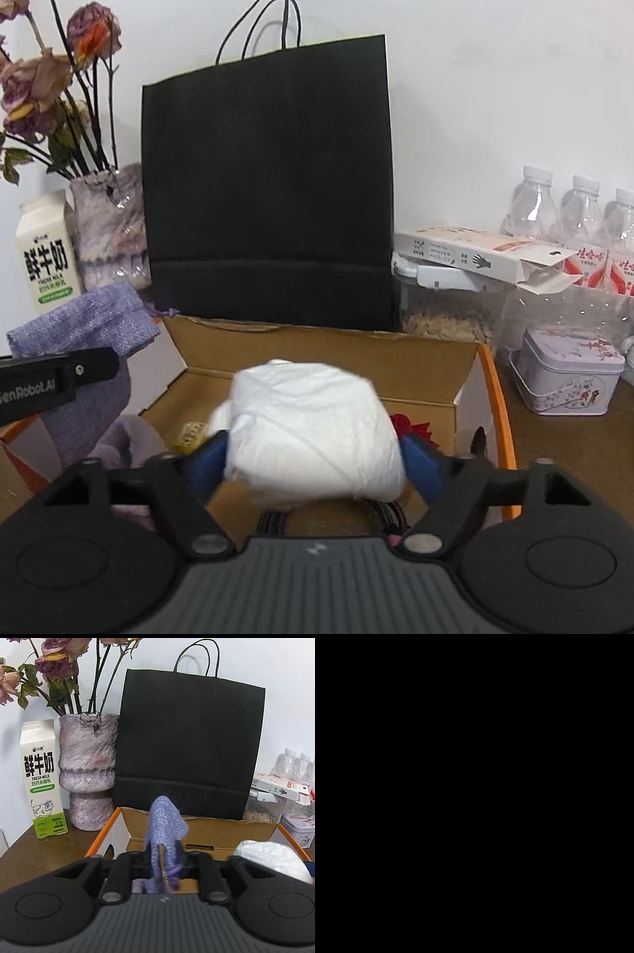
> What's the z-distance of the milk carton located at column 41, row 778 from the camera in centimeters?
29.0 centimeters
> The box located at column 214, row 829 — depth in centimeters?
33.3 centimeters
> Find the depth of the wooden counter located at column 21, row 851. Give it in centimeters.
27.4 centimeters
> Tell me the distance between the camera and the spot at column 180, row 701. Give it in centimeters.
27.8 centimeters
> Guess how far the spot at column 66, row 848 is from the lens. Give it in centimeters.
31.0 centimeters
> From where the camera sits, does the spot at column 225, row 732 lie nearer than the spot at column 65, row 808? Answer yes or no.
yes
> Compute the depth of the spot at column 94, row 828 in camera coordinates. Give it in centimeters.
37.4 centimeters
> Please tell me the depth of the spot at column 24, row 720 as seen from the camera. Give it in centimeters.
39.6 centimeters
